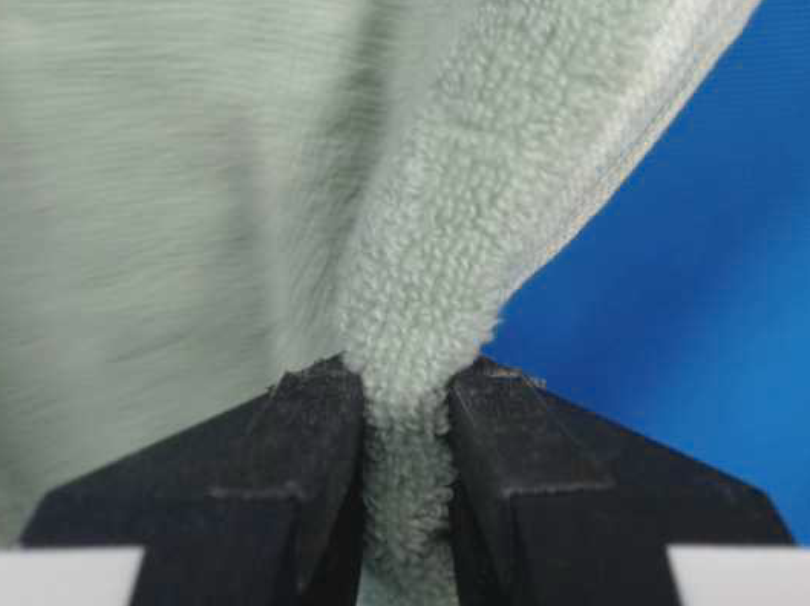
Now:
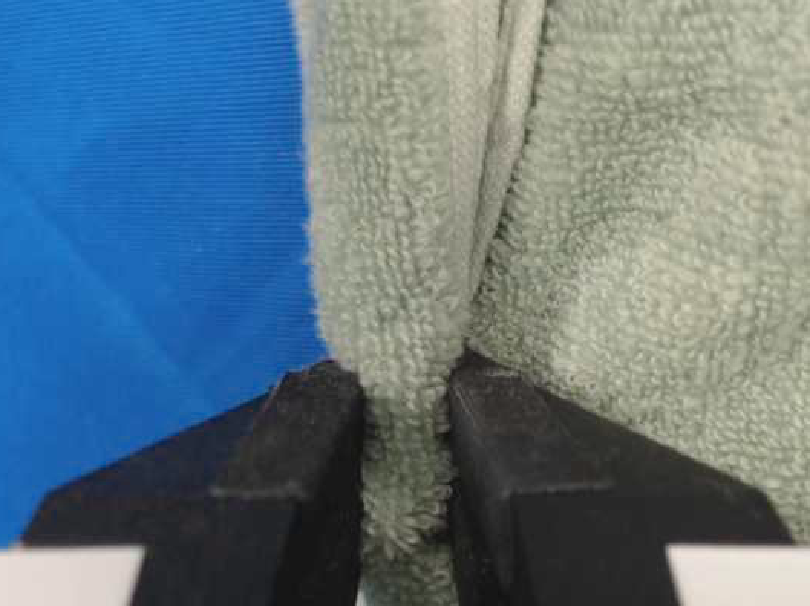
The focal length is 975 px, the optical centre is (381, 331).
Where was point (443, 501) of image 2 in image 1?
moved
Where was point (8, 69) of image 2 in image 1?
out of view
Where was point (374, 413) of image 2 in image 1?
moved
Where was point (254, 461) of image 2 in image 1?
on the gripper
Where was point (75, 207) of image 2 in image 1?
out of view
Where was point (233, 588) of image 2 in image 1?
on the gripper
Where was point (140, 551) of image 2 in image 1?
on the gripper
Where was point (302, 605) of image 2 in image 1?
on the gripper
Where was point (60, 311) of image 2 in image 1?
out of view
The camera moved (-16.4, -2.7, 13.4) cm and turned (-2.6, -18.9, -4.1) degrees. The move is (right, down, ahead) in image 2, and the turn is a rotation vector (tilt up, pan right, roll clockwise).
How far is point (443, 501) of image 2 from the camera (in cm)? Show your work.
In image 1: it moved, so can't triangulate
Depth ≈ 14.2 cm
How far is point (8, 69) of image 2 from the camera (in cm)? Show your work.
In image 1: out of view, so can't triangulate
Depth ≈ 24.3 cm
